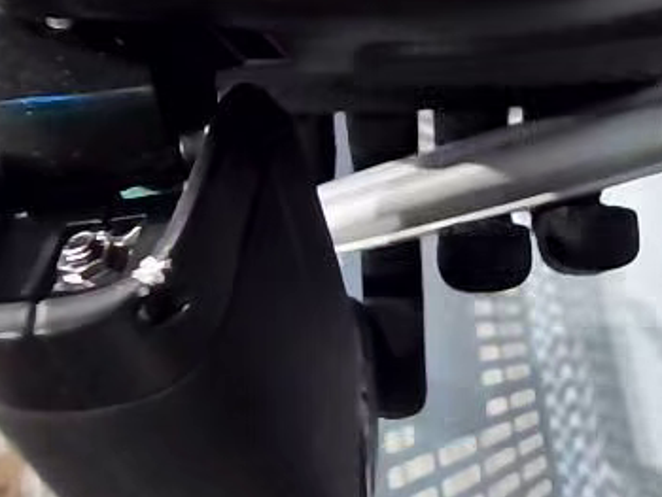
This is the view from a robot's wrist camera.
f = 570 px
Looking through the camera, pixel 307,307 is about 6.7 centimetres away.
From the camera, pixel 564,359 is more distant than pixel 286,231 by 30.2 centimetres.
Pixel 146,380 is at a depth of 5.3 centimetres.
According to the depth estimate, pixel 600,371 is 35.4 centimetres from the camera.
